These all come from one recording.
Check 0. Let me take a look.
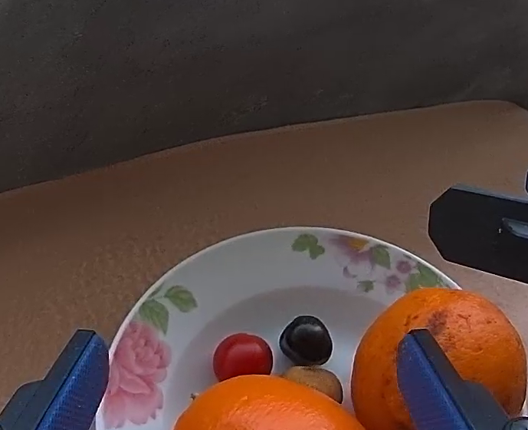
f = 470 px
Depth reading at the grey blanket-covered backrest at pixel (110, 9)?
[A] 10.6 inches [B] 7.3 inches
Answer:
[B] 7.3 inches
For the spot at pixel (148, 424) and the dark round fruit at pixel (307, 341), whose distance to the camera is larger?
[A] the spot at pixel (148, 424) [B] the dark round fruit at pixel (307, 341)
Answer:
[B] the dark round fruit at pixel (307, 341)
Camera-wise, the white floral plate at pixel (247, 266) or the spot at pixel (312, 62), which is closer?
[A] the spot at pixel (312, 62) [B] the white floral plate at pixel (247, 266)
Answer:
[B] the white floral plate at pixel (247, 266)
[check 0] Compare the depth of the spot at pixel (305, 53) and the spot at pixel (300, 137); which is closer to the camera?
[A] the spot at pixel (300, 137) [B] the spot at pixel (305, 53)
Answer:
[B] the spot at pixel (305, 53)
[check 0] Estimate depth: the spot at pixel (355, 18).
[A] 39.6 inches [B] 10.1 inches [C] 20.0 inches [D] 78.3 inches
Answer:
[B] 10.1 inches
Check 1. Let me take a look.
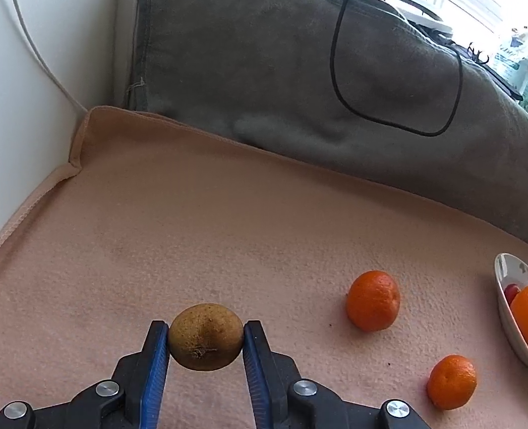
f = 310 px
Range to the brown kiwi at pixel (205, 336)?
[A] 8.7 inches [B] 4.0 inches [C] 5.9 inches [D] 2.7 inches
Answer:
[B] 4.0 inches
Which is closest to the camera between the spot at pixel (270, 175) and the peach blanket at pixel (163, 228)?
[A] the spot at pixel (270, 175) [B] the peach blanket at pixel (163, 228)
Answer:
[B] the peach blanket at pixel (163, 228)
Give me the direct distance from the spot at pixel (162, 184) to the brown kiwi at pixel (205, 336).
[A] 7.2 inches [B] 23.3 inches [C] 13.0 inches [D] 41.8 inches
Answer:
[A] 7.2 inches
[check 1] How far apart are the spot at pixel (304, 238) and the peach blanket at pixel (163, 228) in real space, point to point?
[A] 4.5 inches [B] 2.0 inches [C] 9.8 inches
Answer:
[A] 4.5 inches
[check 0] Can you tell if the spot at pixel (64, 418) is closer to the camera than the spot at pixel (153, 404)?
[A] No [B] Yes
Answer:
[B] Yes
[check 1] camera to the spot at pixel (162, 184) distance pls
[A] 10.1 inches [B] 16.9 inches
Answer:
[A] 10.1 inches
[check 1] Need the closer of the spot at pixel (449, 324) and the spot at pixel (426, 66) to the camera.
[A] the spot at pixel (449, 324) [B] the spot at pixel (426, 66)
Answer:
[A] the spot at pixel (449, 324)
